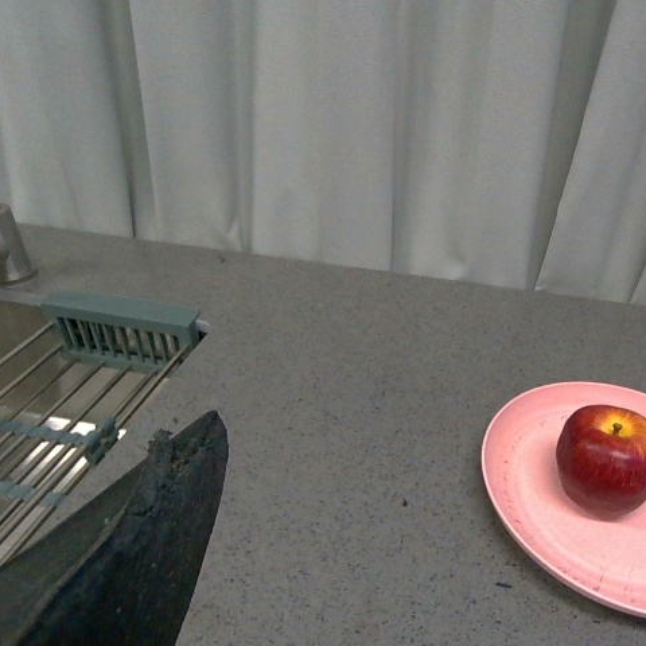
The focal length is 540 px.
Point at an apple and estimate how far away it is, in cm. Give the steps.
Location: (608, 447)
Endpoints: (608, 405), (608, 516)
Size in the image = 516 - 405 = 111 px
Physical size ≈ 8.3 cm
Distance = focal length · physical size / size in the image = 540 · 8.3 / 111 = 40.4 cm
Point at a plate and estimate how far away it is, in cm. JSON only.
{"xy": [635, 564], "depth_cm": 39.0}
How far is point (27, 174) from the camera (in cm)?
80.4
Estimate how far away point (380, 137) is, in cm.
65.9
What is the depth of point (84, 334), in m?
0.667
